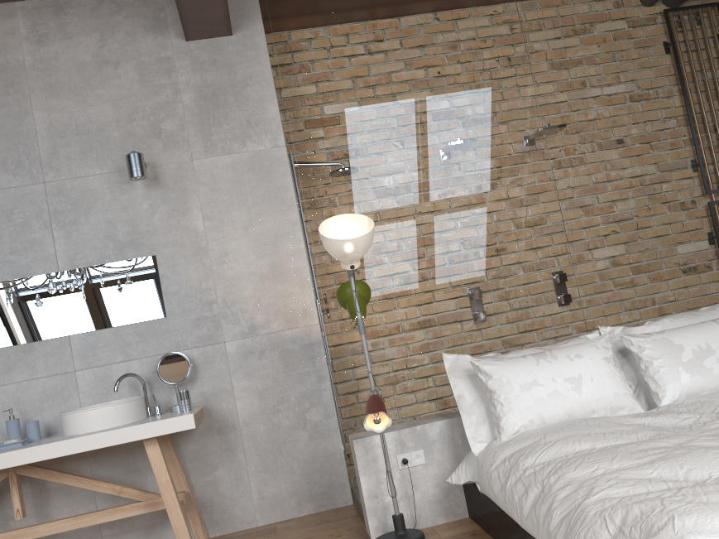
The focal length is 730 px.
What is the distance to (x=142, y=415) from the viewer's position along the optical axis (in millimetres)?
4046

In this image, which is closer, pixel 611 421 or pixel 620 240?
pixel 611 421

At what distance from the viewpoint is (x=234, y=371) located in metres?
4.43

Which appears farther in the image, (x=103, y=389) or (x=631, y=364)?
(x=103, y=389)

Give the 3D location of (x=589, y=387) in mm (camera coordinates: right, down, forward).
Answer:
(1065, 548, 3368)

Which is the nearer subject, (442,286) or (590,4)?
(442,286)

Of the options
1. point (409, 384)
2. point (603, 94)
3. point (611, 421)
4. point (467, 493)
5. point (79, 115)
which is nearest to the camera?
point (611, 421)

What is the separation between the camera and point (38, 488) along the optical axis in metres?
4.24

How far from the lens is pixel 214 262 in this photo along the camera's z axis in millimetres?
4477

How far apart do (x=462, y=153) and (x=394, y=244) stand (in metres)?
0.65

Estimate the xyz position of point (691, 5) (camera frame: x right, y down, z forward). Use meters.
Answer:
(1.99, -1.58, 4.32)

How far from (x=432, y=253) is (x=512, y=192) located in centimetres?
58

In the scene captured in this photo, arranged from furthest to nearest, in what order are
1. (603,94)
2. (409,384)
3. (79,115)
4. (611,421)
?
(79,115)
(603,94)
(409,384)
(611,421)

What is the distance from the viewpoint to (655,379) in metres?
3.46

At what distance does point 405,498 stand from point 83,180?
2.63 meters

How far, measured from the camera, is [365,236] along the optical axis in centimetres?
333

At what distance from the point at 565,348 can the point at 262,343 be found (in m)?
1.84

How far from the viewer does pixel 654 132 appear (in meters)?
4.21

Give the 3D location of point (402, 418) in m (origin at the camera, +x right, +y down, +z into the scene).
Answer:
(0.23, 0.79, 3.88)

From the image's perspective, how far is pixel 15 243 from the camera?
172 inches

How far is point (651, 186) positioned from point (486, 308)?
1218 millimetres

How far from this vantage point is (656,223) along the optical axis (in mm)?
4156

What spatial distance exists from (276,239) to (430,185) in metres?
1.07
